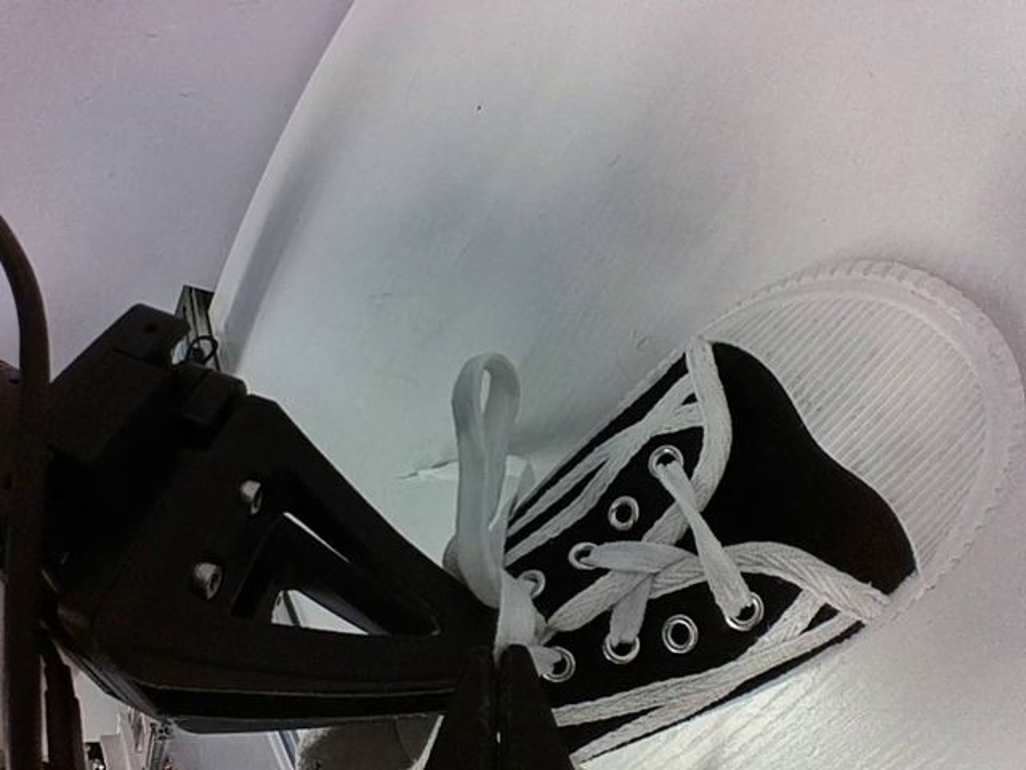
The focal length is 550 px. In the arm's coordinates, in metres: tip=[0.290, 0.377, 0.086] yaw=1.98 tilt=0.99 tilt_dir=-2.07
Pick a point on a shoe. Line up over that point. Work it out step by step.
Shoe: pixel (807, 464)
Spot straight below the gripper: (604, 635)
Offset right in the picture: about 0.045 m
Offset up in the picture: about 0.036 m
Picture right, in the arm's axes = (cos(yaw), sin(yaw)) = (cos(1.98), sin(1.98)) = (-0.398, 0.917)
Picture up, in the arm's axes = (-sin(yaw), cos(yaw)) = (-0.917, -0.398)
Move = offset right * picture right + offset up * picture up = 0.045 * (-0.398, 0.917) + 0.036 * (-0.917, -0.398) = (-0.051, 0.027) m
Goal = tip + move = (0.290, 0.377) + (-0.051, 0.027) = (0.239, 0.404) m
Distance to move = sqrt((-0.051)^2 + 0.027^2) = 0.058 m
Lined up to begin with (within 0.02 m)? 0.058 >= 0.02, so no
